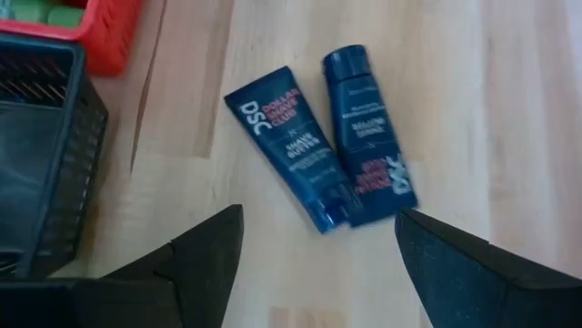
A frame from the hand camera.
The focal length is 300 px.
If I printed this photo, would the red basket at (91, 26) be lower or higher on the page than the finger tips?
The red basket at (91, 26) is higher in the photo.
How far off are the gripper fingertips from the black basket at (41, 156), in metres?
0.168 metres from the fingertips.
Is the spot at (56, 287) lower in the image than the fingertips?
Yes.
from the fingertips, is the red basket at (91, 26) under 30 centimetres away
yes
